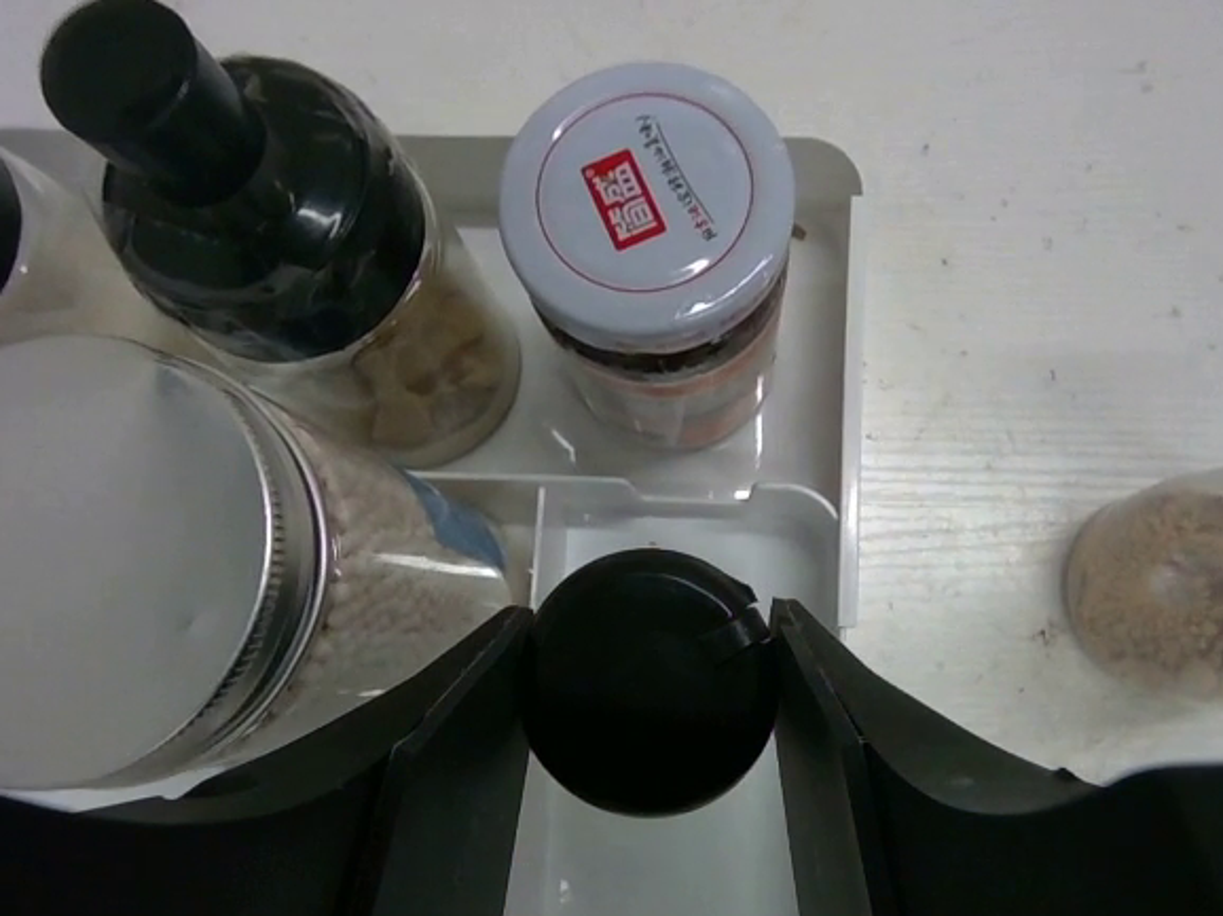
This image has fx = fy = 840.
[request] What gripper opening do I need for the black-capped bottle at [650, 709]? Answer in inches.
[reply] I'd estimate 1.6in.
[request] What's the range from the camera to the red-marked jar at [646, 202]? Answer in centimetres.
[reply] Depth: 16.8cm.
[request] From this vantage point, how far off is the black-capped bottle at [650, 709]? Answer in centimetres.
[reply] The black-capped bottle at [650, 709] sits about 12.4cm away.
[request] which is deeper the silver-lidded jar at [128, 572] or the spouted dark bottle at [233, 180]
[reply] The spouted dark bottle is further away.
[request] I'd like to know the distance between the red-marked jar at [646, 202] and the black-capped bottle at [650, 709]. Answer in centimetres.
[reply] It's about 10.2cm.
